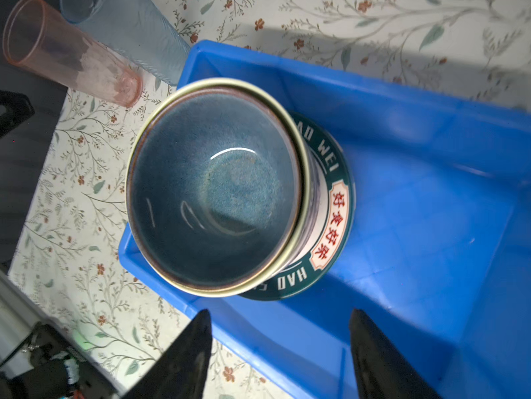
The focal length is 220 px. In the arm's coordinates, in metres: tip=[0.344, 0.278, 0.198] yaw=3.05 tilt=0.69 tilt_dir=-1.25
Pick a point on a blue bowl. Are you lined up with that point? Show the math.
Blue bowl: pixel (213, 187)
Spot straight below the gripper: (322, 270)
Offset right in the picture ≈ -0.101 m
Offset up in the picture ≈ 0.077 m
Picture right, in the arm's axes = (cos(yaw), sin(yaw)) = (cos(3.05), sin(3.05)) = (-0.996, 0.091)
Picture up, in the arm's axes = (-sin(yaw), cos(yaw)) = (-0.091, -0.996)
Move = offset right · picture right + offset up · picture up = -0.101 · (-0.996, 0.091) + 0.077 · (-0.091, -0.996) = (0.094, -0.086) m
Goal = tip + move = (0.344, 0.278) + (0.094, -0.086) = (0.438, 0.192) m
Length of the move = √(0.094² + (-0.086)²) = 0.127 m
Lined up (within 0.02 m)? 0.127 ≥ 0.02, so no
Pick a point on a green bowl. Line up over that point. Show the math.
Green bowl: pixel (296, 166)
Spot straight below the gripper: (322, 270)
Offset right in the picture ≈ -0.003 m
Offset up in the picture ≈ 0.076 m
Picture right, in the arm's axes = (cos(yaw), sin(yaw)) = (cos(3.05), sin(3.05)) = (-0.996, 0.091)
Picture up, in the arm's axes = (-sin(yaw), cos(yaw)) = (-0.091, -0.996)
Move = offset right · picture right + offset up · picture up = -0.003 · (-0.996, 0.091) + 0.076 · (-0.091, -0.996) = (-0.004, -0.076) m
Goal = tip + move = (0.344, 0.278) + (-0.004, -0.076) = (0.340, 0.202) m
Length of the move = √((-0.004)² + (-0.076)²) = 0.076 m
Lined up before the move (within 0.02 m)? 0.076 ≥ 0.02, so no
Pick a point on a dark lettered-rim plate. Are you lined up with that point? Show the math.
Dark lettered-rim plate: pixel (334, 207)
Spot straight below the gripper: (322, 270)
Offset right in the picture ≈ 0.013 m
Offset up in the picture ≈ 0.058 m
Picture right, in the arm's axes = (cos(yaw), sin(yaw)) = (cos(3.05), sin(3.05)) = (-0.996, 0.091)
Picture up, in the arm's axes = (-sin(yaw), cos(yaw)) = (-0.091, -0.996)
Move = offset right · picture right + offset up · picture up = 0.013 · (-0.996, 0.091) + 0.058 · (-0.091, -0.996) = (-0.018, -0.057) m
Goal = tip + move = (0.344, 0.278) + (-0.018, -0.057) = (0.326, 0.221) m
Length of the move = √((-0.018)² + (-0.057)²) = 0.060 m
Lined up (within 0.02 m)? 0.060 ≥ 0.02, so no
